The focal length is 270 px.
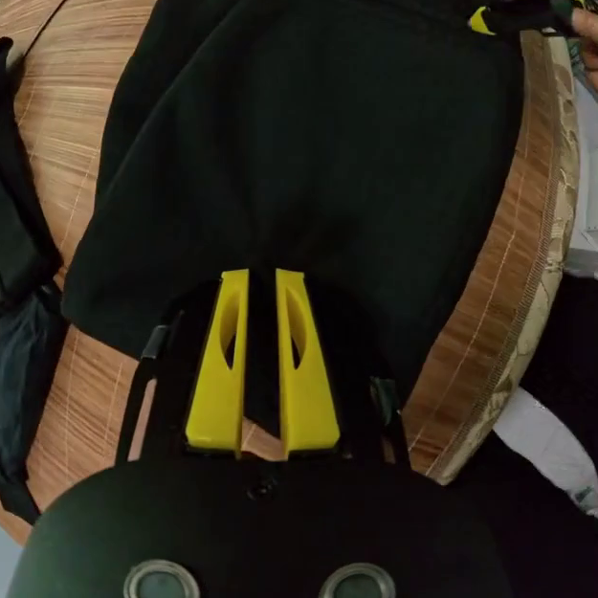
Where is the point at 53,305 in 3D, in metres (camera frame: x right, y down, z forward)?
(-0.235, 0.011, 0.191)

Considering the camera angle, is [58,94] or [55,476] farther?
[55,476]

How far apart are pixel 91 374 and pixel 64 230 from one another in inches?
5.95

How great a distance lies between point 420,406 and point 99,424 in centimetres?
31.8

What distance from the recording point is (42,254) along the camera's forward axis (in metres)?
0.179

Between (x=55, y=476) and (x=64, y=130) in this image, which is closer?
(x=64, y=130)

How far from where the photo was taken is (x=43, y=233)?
19.2 centimetres

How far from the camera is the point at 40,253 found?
0.176 metres

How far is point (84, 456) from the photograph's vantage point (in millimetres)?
233

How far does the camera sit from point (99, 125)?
0.607 feet

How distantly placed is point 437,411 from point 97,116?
0.429 meters

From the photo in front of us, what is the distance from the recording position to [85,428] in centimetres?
22.6

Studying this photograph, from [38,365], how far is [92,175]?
0.683 feet

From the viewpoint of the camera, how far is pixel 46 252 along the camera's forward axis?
185mm

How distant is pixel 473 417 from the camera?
21.1cm

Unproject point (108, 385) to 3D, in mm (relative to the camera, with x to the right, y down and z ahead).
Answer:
(-183, 89, 216)

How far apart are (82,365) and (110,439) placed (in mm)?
87

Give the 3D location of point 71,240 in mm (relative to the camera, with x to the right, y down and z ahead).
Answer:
(-222, -55, 200)

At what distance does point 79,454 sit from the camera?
233mm

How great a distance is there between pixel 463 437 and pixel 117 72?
0.503 metres
